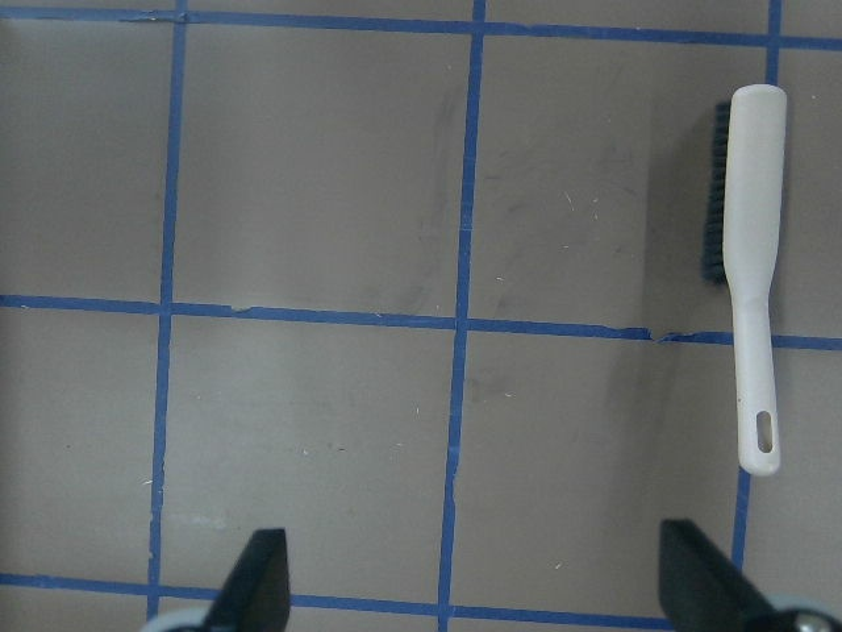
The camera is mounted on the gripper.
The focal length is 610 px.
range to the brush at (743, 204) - 44 cm.
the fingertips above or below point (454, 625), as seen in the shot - Above.
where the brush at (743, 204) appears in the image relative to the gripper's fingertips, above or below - Above.
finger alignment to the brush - Right by 21 cm; up by 11 cm.
